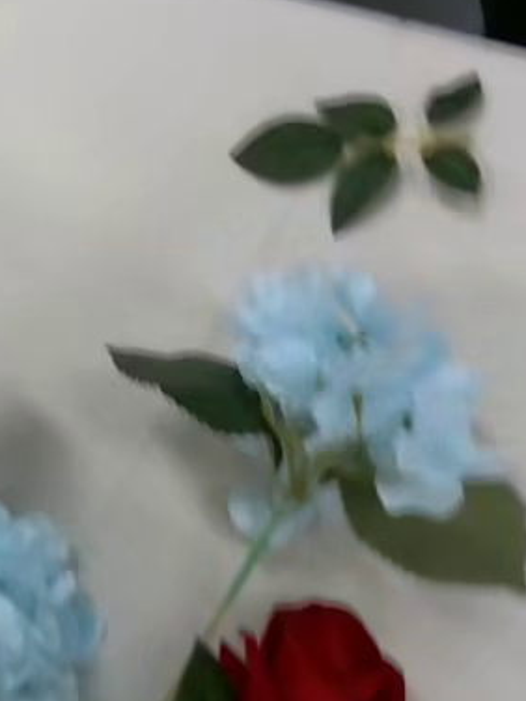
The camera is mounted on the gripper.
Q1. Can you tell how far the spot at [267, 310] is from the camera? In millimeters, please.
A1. 323 millimeters or so.

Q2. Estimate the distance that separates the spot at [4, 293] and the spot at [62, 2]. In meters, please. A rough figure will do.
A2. roughly 0.25 meters

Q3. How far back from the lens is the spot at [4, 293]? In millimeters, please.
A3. Around 488 millimeters.

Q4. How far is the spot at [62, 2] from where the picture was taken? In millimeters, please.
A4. Approximately 568 millimeters.

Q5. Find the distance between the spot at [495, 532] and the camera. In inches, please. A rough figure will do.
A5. Roughly 14 inches.

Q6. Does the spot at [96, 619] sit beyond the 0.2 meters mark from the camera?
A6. Yes

